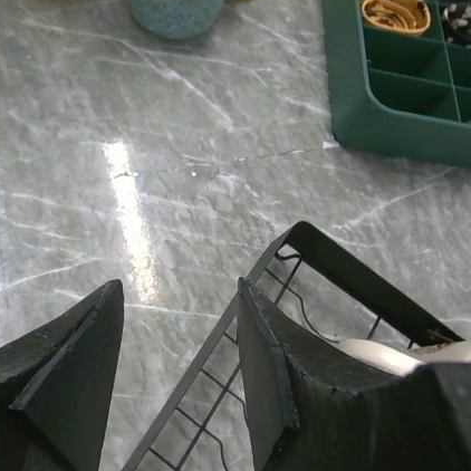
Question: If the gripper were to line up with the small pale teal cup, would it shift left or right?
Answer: With respect to the fingers, the small pale teal cup is located on the left.

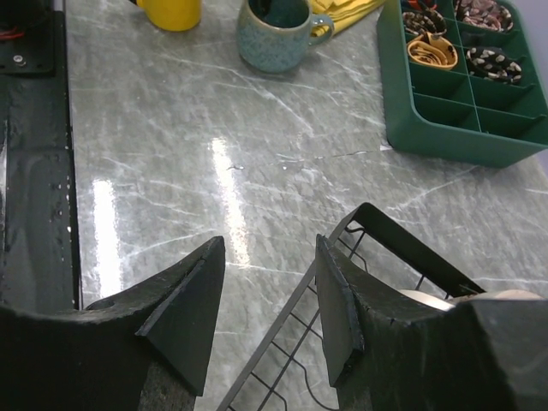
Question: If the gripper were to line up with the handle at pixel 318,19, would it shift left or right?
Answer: With respect to the fingers, the handle at pixel 318,19 is located on the right.

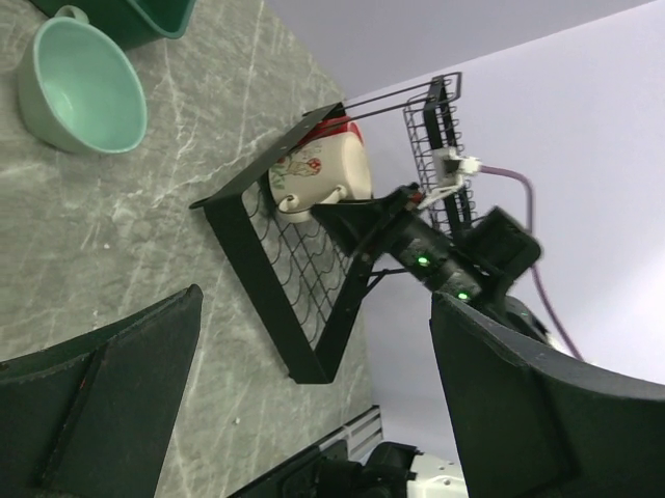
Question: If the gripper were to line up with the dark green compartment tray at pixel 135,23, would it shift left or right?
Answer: With respect to the fingers, the dark green compartment tray is located on the left.

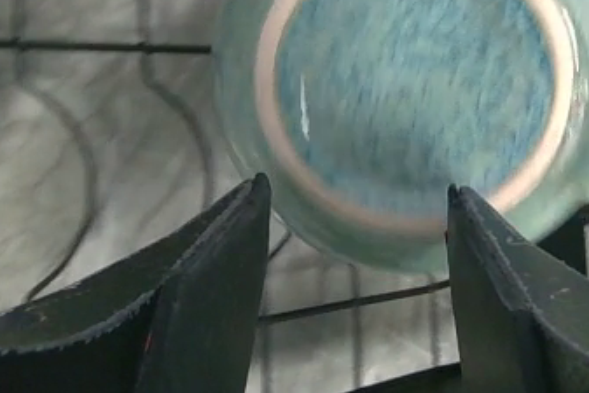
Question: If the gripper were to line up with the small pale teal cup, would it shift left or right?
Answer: With respect to the fingers, the small pale teal cup is located on the right.

